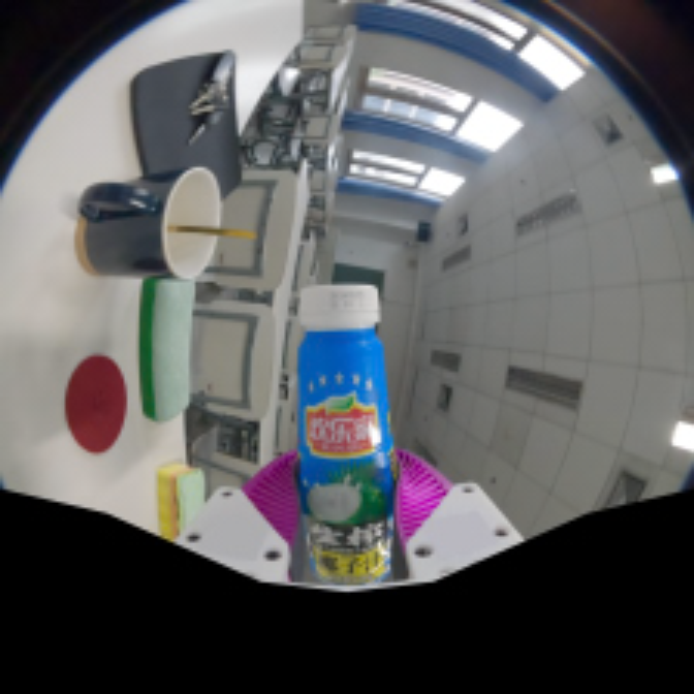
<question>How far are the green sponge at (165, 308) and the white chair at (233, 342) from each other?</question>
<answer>The straight-line distance between the green sponge at (165, 308) and the white chair at (233, 342) is 750 mm.</answer>
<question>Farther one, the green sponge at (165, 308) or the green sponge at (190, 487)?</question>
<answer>In terms of distance to the camera, between the green sponge at (165, 308) and the green sponge at (190, 487) the larger belongs to the green sponge at (190, 487).</answer>
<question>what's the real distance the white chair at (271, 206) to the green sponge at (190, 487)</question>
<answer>The actual distance between the white chair at (271, 206) and the green sponge at (190, 487) is close to 884 mm.</answer>
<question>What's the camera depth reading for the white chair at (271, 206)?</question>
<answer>Looking through the camera, the white chair at (271, 206) is about 839 mm away.</answer>
